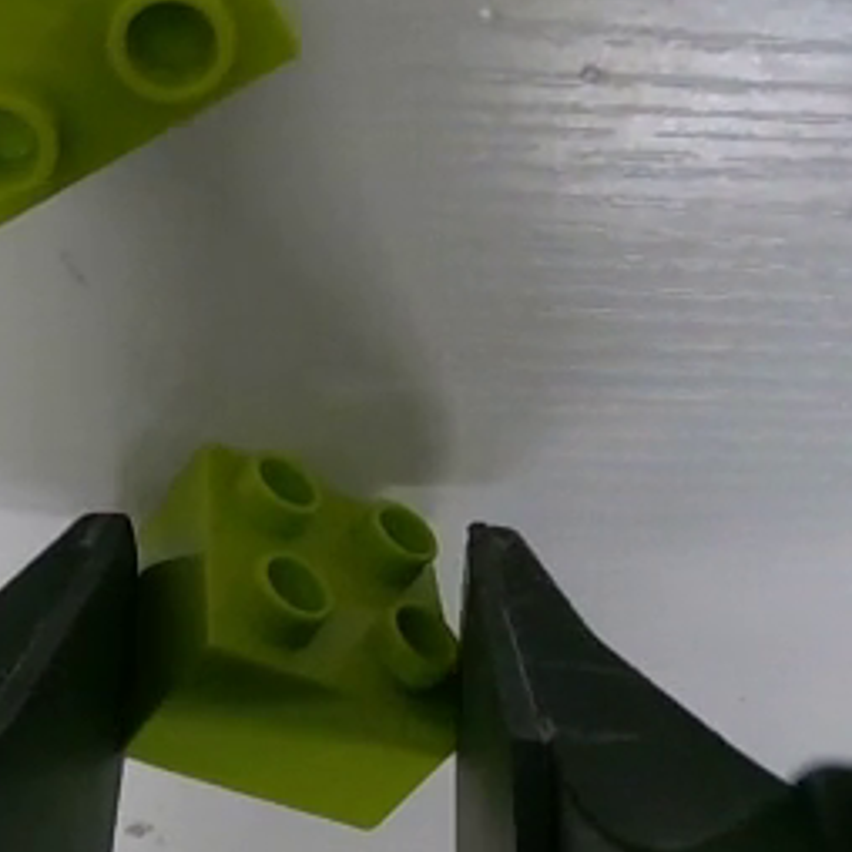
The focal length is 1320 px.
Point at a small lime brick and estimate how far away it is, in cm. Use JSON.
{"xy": [296, 632], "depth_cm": 12.7}
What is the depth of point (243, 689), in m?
0.127
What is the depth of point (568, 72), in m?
0.128
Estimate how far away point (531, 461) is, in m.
0.158
